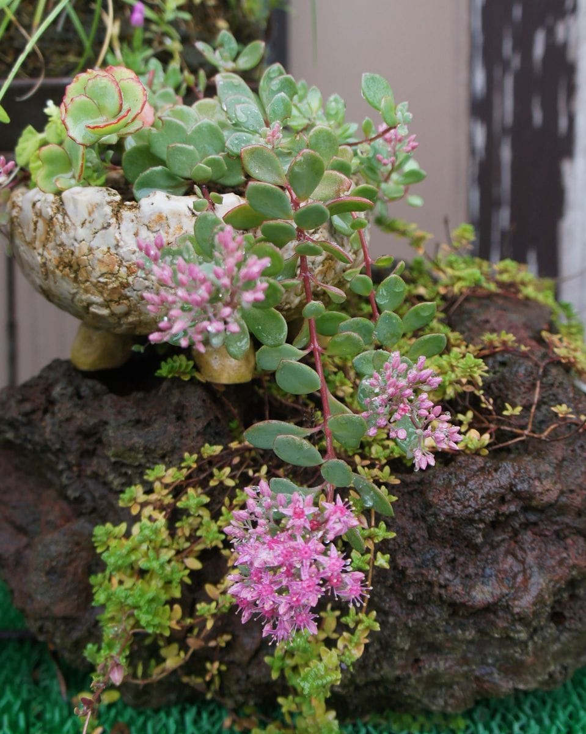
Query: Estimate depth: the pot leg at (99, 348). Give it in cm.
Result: 43.6
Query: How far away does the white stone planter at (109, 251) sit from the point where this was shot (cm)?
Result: 36.6
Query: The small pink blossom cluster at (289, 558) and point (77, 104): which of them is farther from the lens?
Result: point (77, 104)
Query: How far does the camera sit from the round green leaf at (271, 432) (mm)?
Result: 335
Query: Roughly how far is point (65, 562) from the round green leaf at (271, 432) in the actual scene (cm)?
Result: 14.2
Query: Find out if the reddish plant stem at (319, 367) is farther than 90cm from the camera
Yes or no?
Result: No
